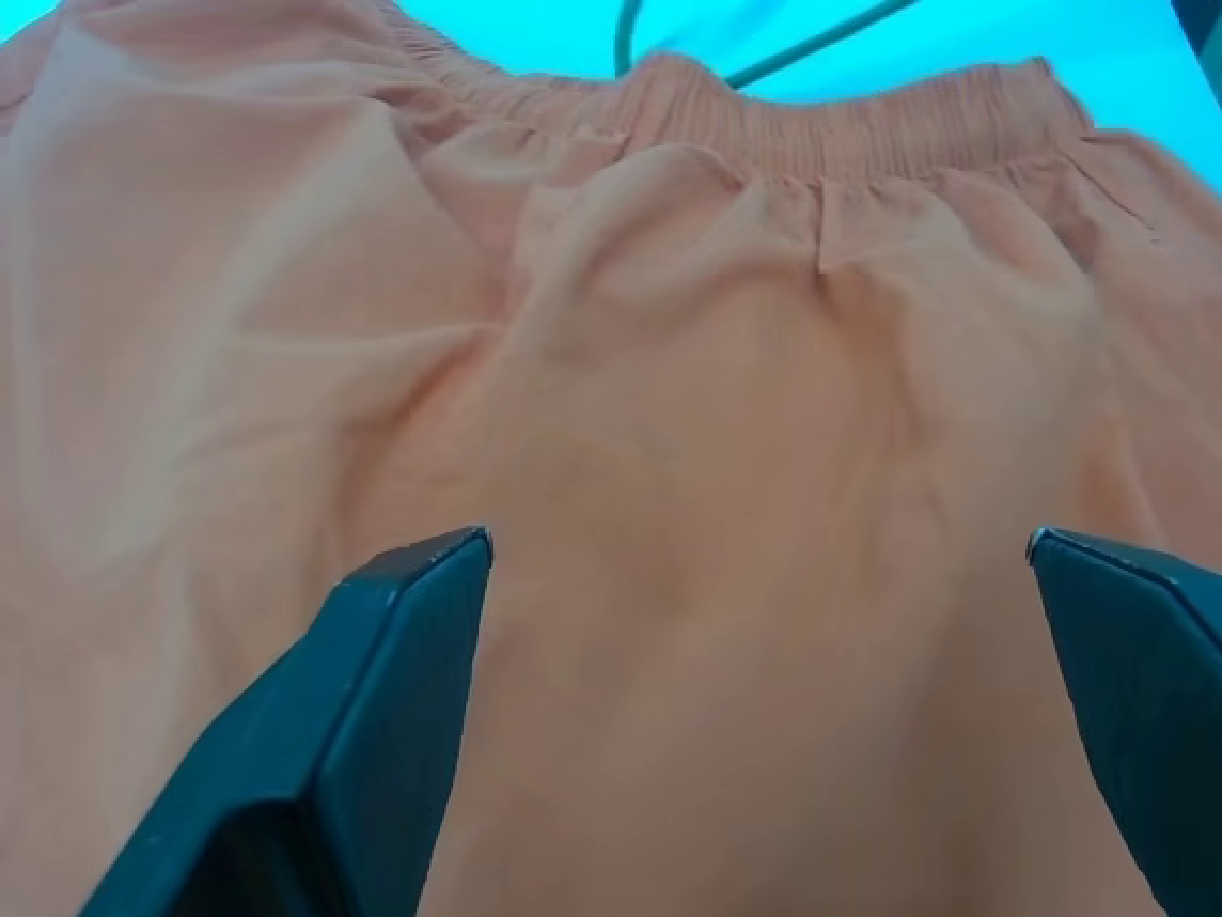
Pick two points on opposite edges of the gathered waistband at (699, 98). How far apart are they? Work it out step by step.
Physical size ~ 17.9 cm
Endpoints: (430, 74), (1083, 134)
Apparent size = sqrt((1083 - 430)**2 + (134 - 74)**2) = 656 px
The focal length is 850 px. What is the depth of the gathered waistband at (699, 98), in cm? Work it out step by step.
Depth = focal length * physical size / apparent size = 850 * 17.9 / 656 = 23.2 cm
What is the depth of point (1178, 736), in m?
0.08
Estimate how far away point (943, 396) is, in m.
0.16
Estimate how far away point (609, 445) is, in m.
0.17
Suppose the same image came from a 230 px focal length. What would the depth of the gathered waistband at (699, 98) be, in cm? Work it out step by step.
Depth = focal length * physical size / apparent size = 230 * 17.9 / 656 = 6.3 cm
